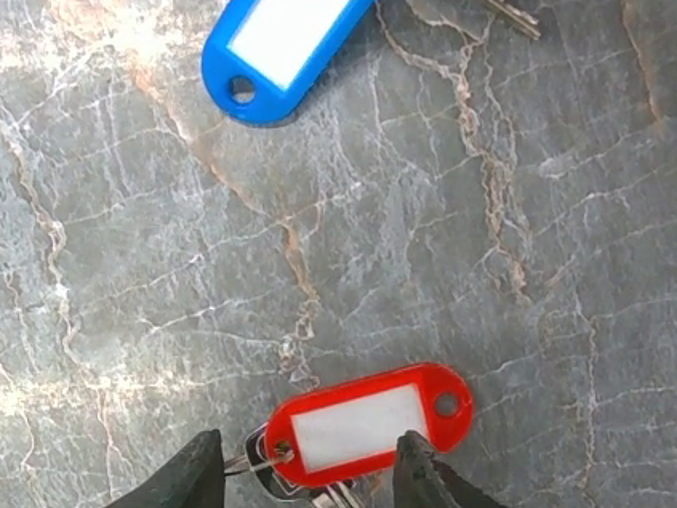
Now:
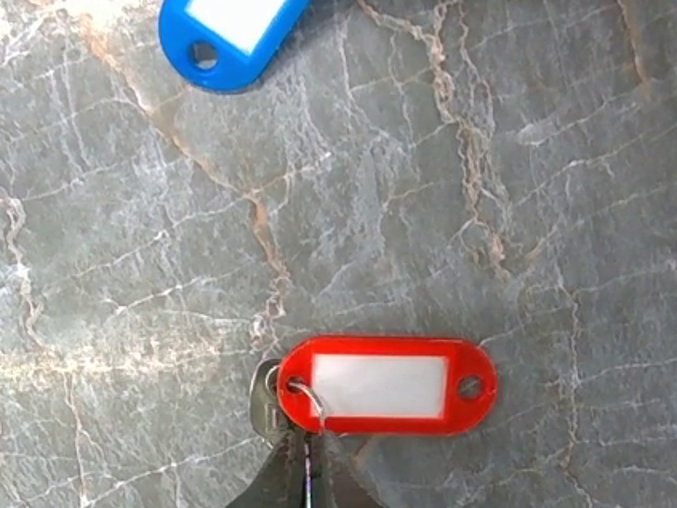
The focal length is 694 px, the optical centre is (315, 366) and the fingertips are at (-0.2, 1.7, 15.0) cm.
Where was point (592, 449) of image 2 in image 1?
[609, 471]
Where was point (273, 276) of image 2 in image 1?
[303, 299]
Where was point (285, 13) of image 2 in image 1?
[322, 50]
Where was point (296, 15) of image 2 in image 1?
[332, 53]
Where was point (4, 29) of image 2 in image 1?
[53, 62]
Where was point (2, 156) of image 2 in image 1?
[46, 181]
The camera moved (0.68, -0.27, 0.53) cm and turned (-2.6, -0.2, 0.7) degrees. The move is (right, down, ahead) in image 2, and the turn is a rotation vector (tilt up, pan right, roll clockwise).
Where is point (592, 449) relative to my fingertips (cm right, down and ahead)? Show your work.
Match in image 1: (609, 471)
Lens distortion: small
Corrected for the turn = (609, 471) rotated by (2.6, 0.2, -0.7) degrees = (611, 436)
Shift in x = 611 - 592 = 19 px
Pixels from centre = 611 - 315 = 296 px
Depth = (focal length * move right - pixels from centre * move ahead) / shift = (694 * 0.68 - 296 * 0.53) / 19 = (471.92 - 156.88) / 19 = 315.04 / 19 = 16.6 cm
Right of the camera = (x - centre x) * depth / focal length = (592 - 315) * 16.6 / 694 = 6.6 cm
Down from the camera = (y - centre y) * depth / focal length = (449 - 366) * 16.6 / 694 = 2.0 cm
Offset = (right, down, depth) - fingertips = (6.6, 2.0, 16.6) - (-0.2, 1.7, 15.0) = (6.8, 0.3, 1.6) cm
Between the fingers? no
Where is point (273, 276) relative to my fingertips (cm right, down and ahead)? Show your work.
Match in image 1: (303, 299)
Lens distortion: small
Corrected for the turn = (303, 299) rotated by (2.6, 0.2, -0.7) degrees = (304, 267)
Shift in x = 304 - 273 = 31 px
Pixels from centre = 304 - 315 = -11 px
Depth = (focal length * move right - pixels from centre * move ahead) / shift = (694 * 0.68 - (-11) * 0.53) / 31 = (471.92 - (-5.83)) / 31 = 477.75 / 31 = 15.4 cm
Right of the camera = (x - centre x) * depth / focal length = (273 - 315) * 15.4 / 694 = -0.9 cm
Down from the camera = (y - centre y) * depth / focal length = (276 - 366) * 15.4 / 694 = -2.0 cm
Offset = (right, down, depth) - fingertips = (-0.9, -2.0, 15.4) - (-0.2, 1.7, 15.0) = (-0.7, -3.7, 0.4) cm
Between the fingers? no
